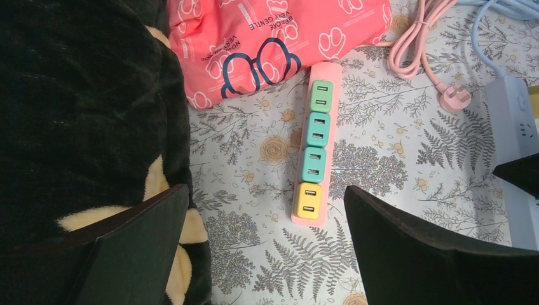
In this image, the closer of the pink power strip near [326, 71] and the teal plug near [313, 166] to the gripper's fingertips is the teal plug.
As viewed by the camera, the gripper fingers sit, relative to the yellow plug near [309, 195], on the left.
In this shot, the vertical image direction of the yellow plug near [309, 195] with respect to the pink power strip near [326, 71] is down.
